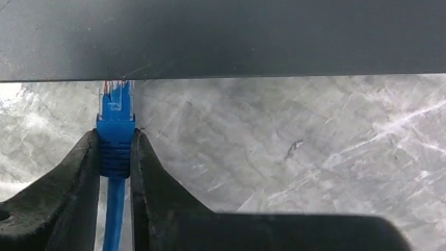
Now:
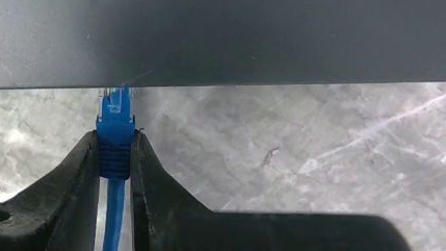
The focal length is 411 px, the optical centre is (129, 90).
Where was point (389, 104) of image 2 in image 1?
[412, 98]
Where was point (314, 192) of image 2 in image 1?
[337, 188]
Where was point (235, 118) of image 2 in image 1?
[259, 107]
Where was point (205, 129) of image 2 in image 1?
[229, 118]
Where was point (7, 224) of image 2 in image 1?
on the gripper
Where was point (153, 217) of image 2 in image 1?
on the gripper
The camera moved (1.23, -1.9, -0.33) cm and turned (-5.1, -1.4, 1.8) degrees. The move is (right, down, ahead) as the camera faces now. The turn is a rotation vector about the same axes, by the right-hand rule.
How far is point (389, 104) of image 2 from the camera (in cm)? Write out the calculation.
In image 1: (412, 98)
Lens distortion: small
Without the rotation = (412, 98) rotated by (5.1, 1.4, -1.8) degrees = (428, 52)
Shift in y = 52 - 104 = -52 px
Pixels from centre = 52 - 90 = -38 px
Depth = (focal length · move down - pixels from centre · move ahead) / shift = (411 · (-1.9) - (-38) · (-0.33)) / (-52) = (-780.9 - 12.54) / (-52) = -793.44 / (-52) = 15.3 cm
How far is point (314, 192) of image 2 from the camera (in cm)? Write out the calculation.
In image 1: (337, 188)
Lens distortion: small
Without the rotation = (337, 188) rotated by (5.1, 1.4, -1.8) degrees = (349, 144)
Shift in y = 144 - 192 = -48 px
Pixels from centre = 144 - 90 = 54 px
Depth = (focal length · move down - pixels from centre · move ahead) / shift = (411 · (-1.9) - 54 · (-0.33)) / (-48) = (-780.9 - (-17.82)) / (-48) = -763.08 / (-48) = 15.9 cm
